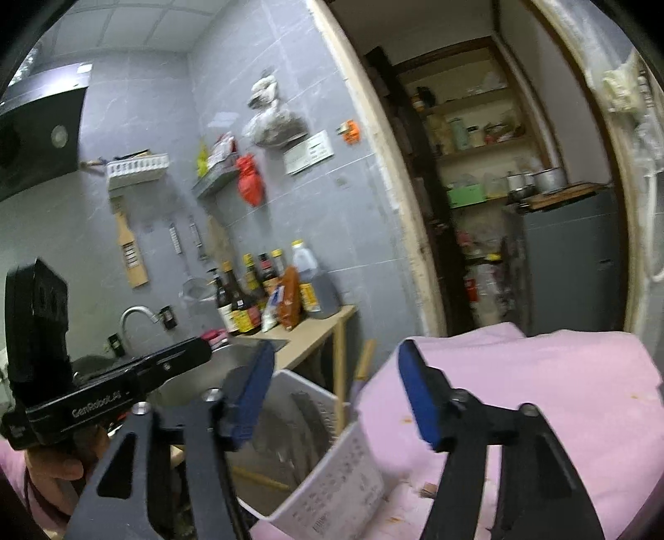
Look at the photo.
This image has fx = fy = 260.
**From the camera, how far is point column 543, row 202? Give it in centimetres. Return JSON.**
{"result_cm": 70.6}

**Find the depth of point column 233, row 286. Give it in centimetres. Return JSON.**
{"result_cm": 84.5}

**Where along the depth axis is the white perforated holder at column 344, row 477, counting from the camera? Give it in centimetres. Return JSON.**
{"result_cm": 15.2}

**The pink cloth at column 539, row 395: less than 46 centimeters from camera? Return JSON.**
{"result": true}

**Which one is closer up, point column 153, row 266 or point column 436, row 228? Return JSON.**
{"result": "point column 153, row 266"}

